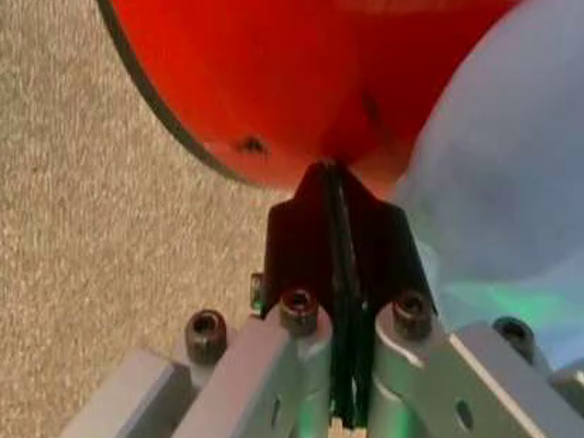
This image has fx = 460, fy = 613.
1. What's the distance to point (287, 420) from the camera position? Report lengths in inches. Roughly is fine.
3in
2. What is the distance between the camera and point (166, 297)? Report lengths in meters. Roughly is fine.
0.29m
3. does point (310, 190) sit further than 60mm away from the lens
yes
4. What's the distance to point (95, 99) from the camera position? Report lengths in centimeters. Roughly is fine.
28cm
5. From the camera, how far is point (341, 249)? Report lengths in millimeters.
107mm
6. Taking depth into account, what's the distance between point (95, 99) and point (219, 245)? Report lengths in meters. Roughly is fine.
0.10m
